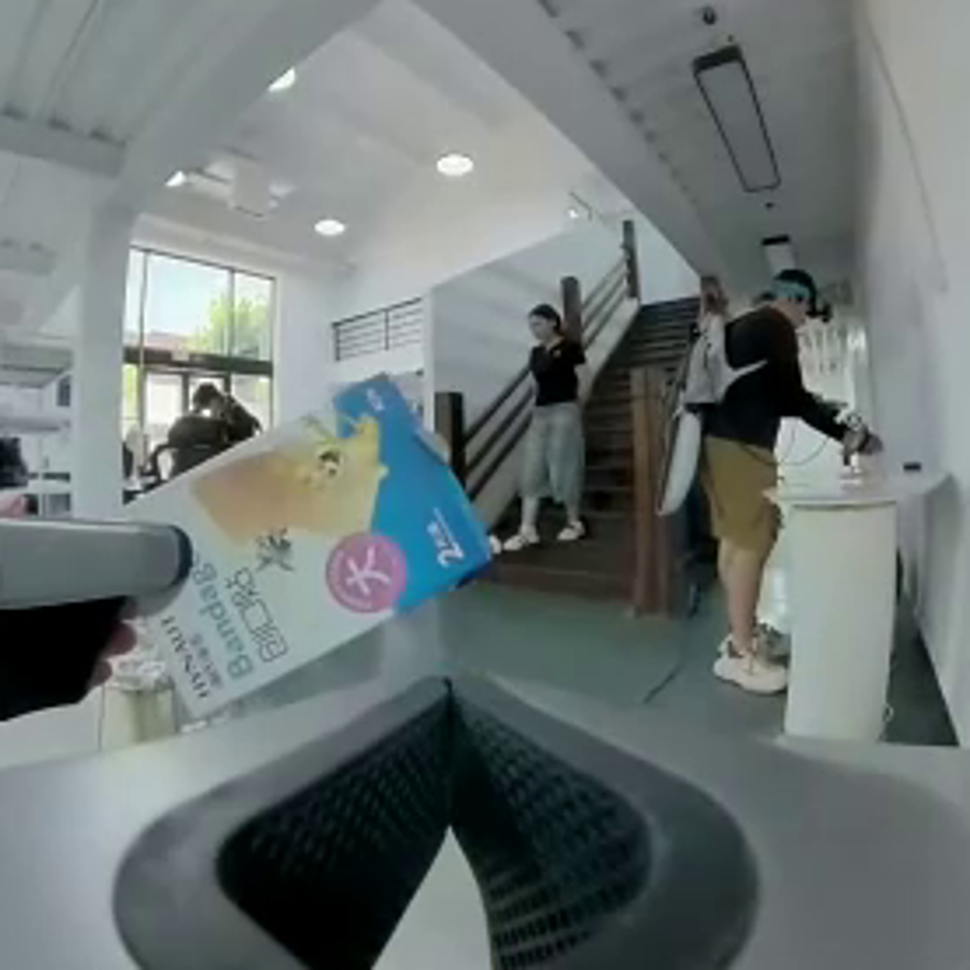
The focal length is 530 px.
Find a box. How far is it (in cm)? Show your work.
Location: (316, 558)
Edges: (241, 446), (347, 643)
Size in the image = √((347 - 241)² + (643 - 446)²) = 224 px
Real size ≈ 8.7 cm
Depth = focal length · real size / size in the image = 530 · 8.7 / 224 = 20.6 cm
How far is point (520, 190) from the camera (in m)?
4.783
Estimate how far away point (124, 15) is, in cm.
160.4
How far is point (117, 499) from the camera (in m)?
2.745
